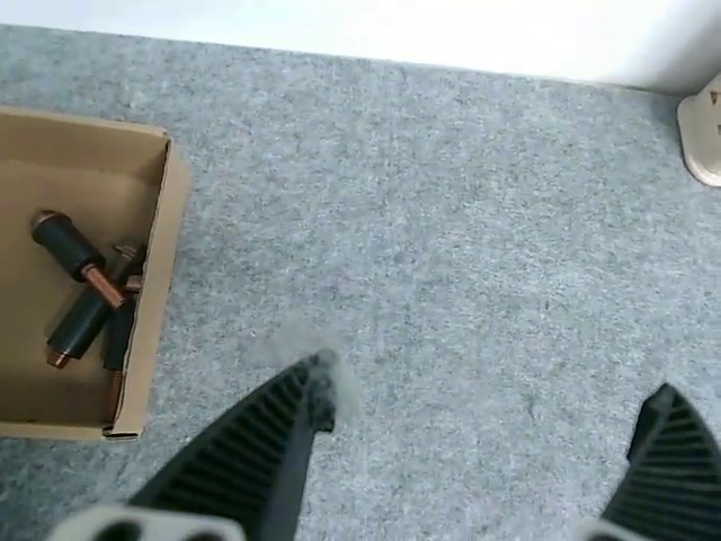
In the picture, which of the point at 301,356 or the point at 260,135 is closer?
the point at 301,356

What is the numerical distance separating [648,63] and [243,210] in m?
0.297

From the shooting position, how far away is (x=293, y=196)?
31.7cm

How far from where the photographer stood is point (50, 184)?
0.294 m

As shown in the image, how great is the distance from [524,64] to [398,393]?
24.6 centimetres

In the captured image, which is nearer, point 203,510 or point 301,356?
point 203,510

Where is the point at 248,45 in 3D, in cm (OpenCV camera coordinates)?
(-8.5, -15.3, 34.7)

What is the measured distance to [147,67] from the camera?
0.333m

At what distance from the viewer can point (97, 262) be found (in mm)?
271

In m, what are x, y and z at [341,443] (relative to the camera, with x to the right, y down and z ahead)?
(-0.017, 0.093, 0.274)

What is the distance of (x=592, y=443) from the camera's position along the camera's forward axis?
0.292m

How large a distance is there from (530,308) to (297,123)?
0.625ft

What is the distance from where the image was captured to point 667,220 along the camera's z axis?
0.347m

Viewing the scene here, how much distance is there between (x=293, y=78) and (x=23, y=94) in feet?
0.549

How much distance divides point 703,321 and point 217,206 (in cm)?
31.4

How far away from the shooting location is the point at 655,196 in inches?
13.86

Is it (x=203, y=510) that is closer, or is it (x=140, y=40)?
(x=203, y=510)

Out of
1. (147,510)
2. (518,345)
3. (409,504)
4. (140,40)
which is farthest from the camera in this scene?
(140,40)

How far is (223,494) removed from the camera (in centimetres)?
8.3

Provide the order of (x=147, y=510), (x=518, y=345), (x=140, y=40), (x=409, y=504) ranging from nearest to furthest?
(x=147, y=510)
(x=409, y=504)
(x=518, y=345)
(x=140, y=40)

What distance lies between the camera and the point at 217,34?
1.103 ft

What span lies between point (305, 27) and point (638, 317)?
281 millimetres

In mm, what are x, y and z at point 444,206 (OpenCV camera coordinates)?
(46, -42, 329)
